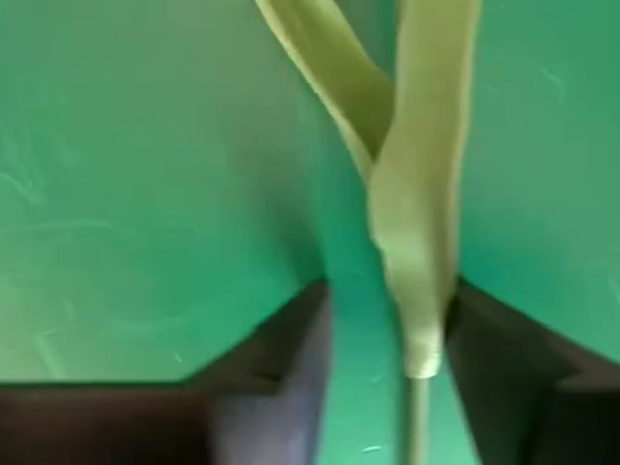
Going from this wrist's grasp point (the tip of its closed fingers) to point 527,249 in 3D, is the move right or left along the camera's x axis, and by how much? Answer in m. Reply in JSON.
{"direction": "right", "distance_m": 0.037}

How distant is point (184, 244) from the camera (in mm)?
109

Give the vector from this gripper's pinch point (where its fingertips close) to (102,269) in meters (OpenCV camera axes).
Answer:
(-0.071, -0.008, 0.003)

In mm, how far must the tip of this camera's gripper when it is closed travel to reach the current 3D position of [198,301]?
47

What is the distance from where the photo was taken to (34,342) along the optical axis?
11.6 centimetres

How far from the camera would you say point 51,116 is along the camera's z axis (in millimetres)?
107

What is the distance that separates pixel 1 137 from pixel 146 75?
0.131ft

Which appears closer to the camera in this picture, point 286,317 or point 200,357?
point 286,317

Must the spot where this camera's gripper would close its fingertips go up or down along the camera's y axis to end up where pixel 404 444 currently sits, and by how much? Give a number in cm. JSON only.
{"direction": "down", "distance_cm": 3.8}

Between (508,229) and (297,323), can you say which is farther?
(508,229)

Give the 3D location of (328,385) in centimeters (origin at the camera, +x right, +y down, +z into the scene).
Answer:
(0.5, 4.0, 10.8)

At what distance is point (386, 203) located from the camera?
0.306ft

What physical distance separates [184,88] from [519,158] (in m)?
0.083

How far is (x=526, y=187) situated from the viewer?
99 millimetres

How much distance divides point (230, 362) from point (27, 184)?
0.080 metres

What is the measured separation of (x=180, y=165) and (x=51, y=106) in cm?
3.5

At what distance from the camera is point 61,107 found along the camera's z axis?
0.348 feet

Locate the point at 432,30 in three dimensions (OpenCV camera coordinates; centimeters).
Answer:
(2.7, -4.4, 8.9)

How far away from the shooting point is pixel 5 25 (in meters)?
0.104

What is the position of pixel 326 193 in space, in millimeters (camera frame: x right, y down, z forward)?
(4, -10, 101)

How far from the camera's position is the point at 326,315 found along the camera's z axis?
0.297 feet

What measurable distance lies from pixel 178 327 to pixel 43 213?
0.045 metres

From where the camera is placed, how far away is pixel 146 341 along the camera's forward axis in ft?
0.372
